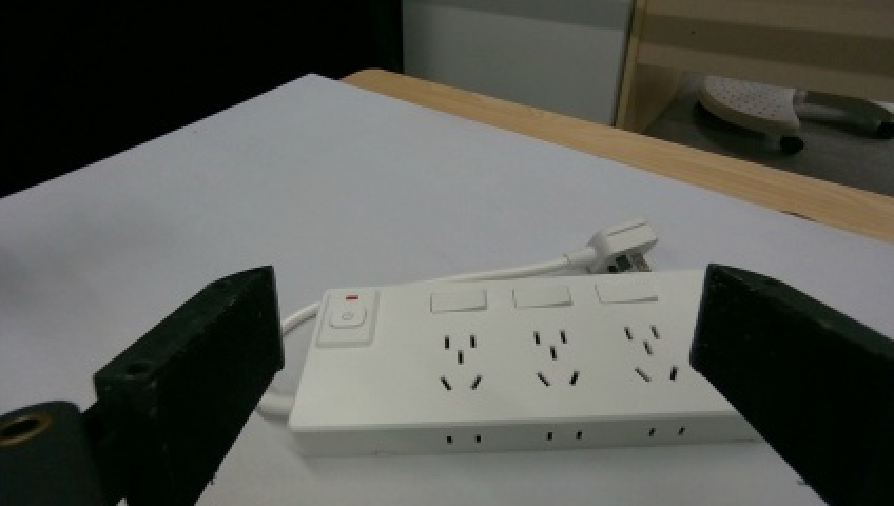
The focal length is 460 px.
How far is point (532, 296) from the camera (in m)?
0.24
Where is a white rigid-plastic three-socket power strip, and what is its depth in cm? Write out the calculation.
Location: (538, 363)
Opposite edges: (517, 282), (524, 448)
Span in pixels = √((524 − 517)² + (448 − 282)²) = 166 px
True span ≈ 8.3 cm
Depth = focal length × true span / span in pixels = 460 × 8.3 / 166 = 23.0 cm
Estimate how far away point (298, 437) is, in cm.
19.8
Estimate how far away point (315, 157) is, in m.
0.43
